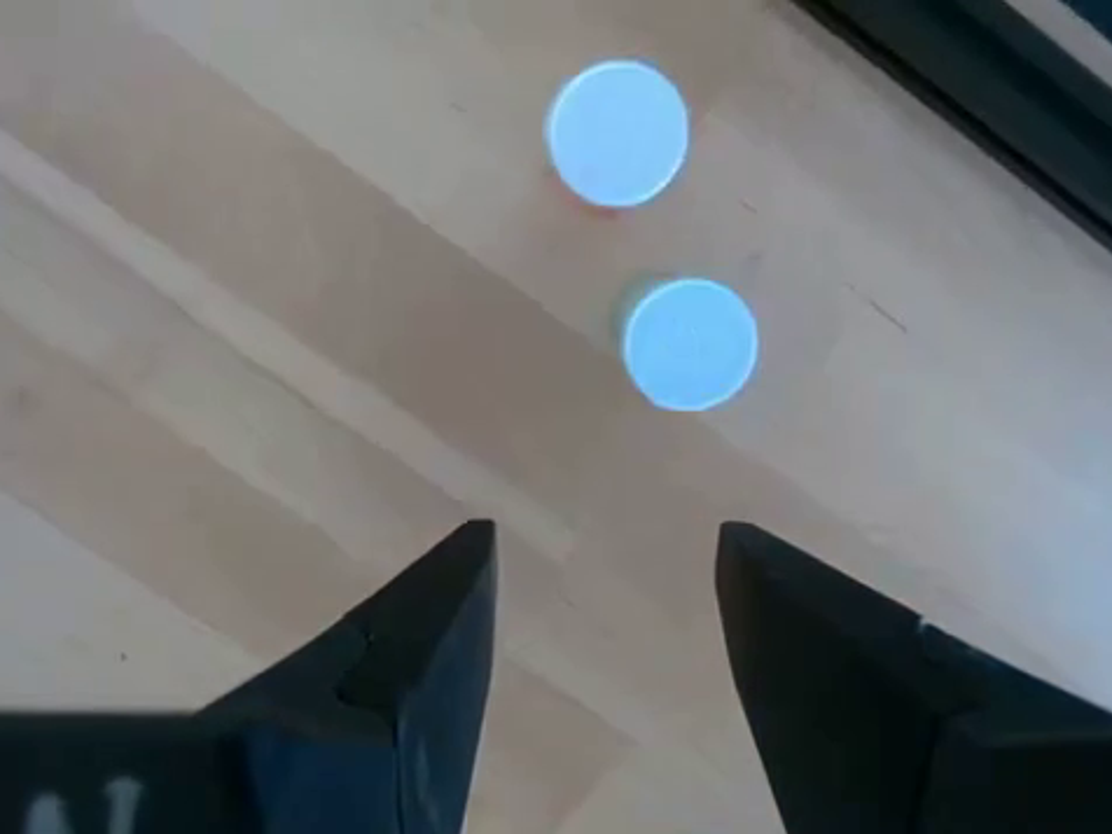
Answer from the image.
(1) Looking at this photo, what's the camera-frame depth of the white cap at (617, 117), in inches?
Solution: 5.5 inches
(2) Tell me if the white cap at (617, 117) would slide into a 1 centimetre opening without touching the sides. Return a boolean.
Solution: False
